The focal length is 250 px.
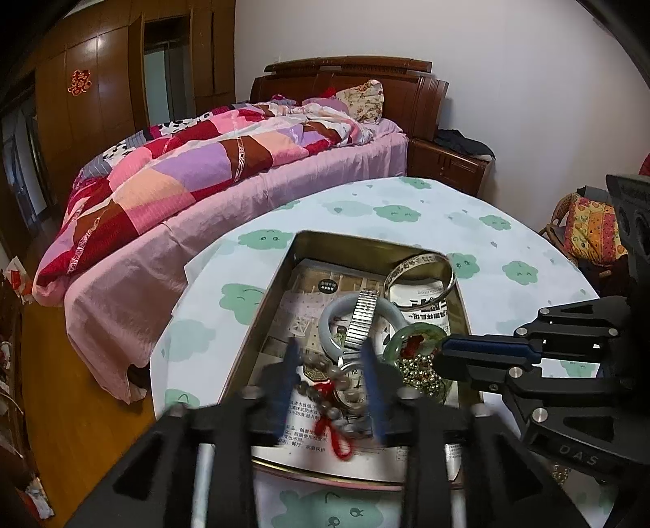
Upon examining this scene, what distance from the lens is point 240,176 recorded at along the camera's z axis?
0.803 meters

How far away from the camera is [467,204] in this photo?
1.287 ft

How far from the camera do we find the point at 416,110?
1.404 m

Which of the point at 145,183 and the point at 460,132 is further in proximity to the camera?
the point at 460,132

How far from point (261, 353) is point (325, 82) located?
225.2cm

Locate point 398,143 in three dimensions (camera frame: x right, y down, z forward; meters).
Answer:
(0.461, -0.770, 1.406)

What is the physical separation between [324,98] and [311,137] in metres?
0.679

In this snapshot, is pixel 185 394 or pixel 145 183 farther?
pixel 145 183

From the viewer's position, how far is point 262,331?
175 millimetres

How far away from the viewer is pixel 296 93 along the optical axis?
76.14 inches

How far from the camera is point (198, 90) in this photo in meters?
2.270

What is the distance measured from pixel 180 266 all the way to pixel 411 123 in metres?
1.641

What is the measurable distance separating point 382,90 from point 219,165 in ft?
4.584

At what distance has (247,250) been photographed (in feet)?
0.895

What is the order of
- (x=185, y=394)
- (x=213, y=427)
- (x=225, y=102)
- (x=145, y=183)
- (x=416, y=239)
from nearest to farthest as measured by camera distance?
(x=213, y=427)
(x=185, y=394)
(x=416, y=239)
(x=145, y=183)
(x=225, y=102)

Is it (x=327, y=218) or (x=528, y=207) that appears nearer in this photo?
(x=327, y=218)

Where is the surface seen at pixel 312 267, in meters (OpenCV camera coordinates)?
(-0.013, 0.004, 0.257)

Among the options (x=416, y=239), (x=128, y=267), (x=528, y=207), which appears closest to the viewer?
(x=416, y=239)

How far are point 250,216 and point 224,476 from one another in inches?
32.38

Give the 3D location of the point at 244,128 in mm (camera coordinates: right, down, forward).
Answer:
(-372, -637, 1001)

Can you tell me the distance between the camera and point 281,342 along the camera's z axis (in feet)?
0.621

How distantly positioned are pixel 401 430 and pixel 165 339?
8.99 inches

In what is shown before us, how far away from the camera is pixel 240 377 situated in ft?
0.444
